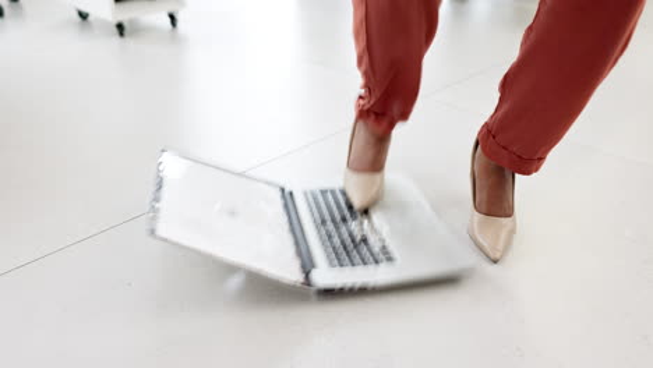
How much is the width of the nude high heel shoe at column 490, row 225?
Approx. 2.6 inches
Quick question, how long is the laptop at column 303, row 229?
Approx. 16.6 inches
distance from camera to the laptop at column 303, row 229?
Approx. 40.6 inches
